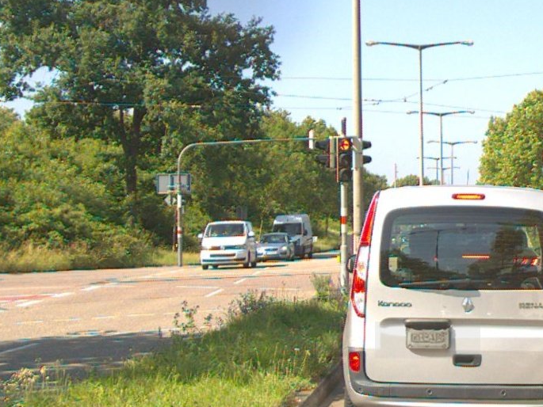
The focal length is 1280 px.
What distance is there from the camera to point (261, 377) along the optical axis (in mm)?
10189

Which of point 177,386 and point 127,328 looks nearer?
point 177,386

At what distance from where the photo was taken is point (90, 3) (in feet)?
263

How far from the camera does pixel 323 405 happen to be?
11.0m

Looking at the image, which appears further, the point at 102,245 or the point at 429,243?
the point at 102,245

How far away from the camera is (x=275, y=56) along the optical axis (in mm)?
80023

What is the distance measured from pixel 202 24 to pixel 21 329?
2201 inches

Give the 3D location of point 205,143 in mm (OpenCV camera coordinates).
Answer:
(-3570, -3151, 72474)

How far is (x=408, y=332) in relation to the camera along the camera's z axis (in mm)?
8705

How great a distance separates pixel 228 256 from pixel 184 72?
29.6 m

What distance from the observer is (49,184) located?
65.8 meters

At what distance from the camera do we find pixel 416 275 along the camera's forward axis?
8.83m

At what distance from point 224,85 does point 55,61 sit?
32.8ft

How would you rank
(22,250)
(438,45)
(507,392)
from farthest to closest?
(438,45)
(22,250)
(507,392)

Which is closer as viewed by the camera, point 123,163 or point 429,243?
point 429,243

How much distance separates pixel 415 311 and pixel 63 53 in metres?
67.8

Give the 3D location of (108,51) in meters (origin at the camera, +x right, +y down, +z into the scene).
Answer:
(-8.95, -8.11, 73.95)

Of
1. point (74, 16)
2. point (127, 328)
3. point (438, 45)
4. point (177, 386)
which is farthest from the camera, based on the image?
point (74, 16)

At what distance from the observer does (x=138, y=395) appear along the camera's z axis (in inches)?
378

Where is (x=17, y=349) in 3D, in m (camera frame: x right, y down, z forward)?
(-3.46, 1.93, 18.33)

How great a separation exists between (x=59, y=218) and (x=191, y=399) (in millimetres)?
47589

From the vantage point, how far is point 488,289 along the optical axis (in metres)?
8.60

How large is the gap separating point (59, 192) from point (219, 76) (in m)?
24.3
